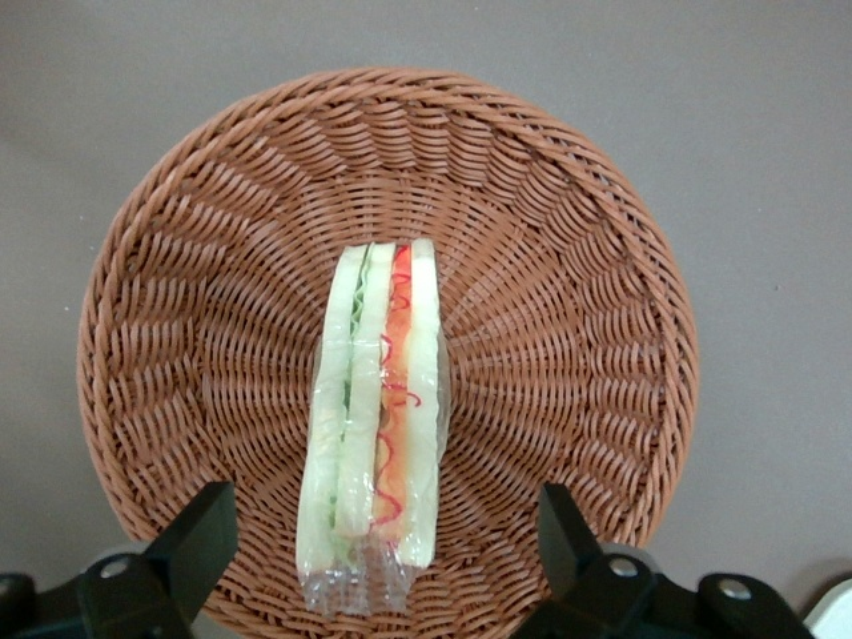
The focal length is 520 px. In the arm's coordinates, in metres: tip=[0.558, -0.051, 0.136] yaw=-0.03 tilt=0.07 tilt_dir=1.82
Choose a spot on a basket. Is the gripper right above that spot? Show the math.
Basket: at (573, 266)
Spot straight below the gripper: (397, 463)
Gap right in the image ≈ 0.086 m
Gap up in the image ≈ 0.072 m
Image right, in the arm's axes = (cos(yaw), sin(yaw)) = (cos(-0.03), sin(-0.03)) = (1.000, -0.030)
Image up, in the arm's axes = (-sin(yaw), cos(yaw)) = (0.030, 1.000)
Move = gap right × image right + gap up × image up = 0.086 × (1.000, -0.030) + 0.072 × (0.030, 1.000) = (0.088, 0.069) m
New position = tip + move = (0.558, -0.051) + (0.088, 0.069) = (0.646, 0.018) m
Distance to move = √(0.088² + 0.069²) = 0.112 m
Lined up (within 0.02 m)? 0.112 ≥ 0.02, so no
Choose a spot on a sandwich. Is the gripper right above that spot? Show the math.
Sandwich: at (380, 400)
Spot straight below the gripper: (397, 463)
Gap right in the image ≈ -0.008 m
Gap up in the image ≈ 0.020 m
Image right, in the arm's axes = (cos(yaw), sin(yaw)) = (cos(-0.03), sin(-0.03)) = (1.000, -0.030)
Image up, in the arm's axes = (-sin(yaw), cos(yaw)) = (0.030, 1.000)
Move = gap right × image right + gap up × image up = -0.008 × (1.000, -0.030) + 0.020 × (0.030, 1.000) = (-0.007, 0.020) m
New position = tip + move = (0.558, -0.051) + (-0.007, 0.020) = (0.551, -0.031) m
Distance to move = √((-0.007)² + 0.020²) = 0.021 m
Lined up (within 0.02 m)? 0.021 ≥ 0.02, so no
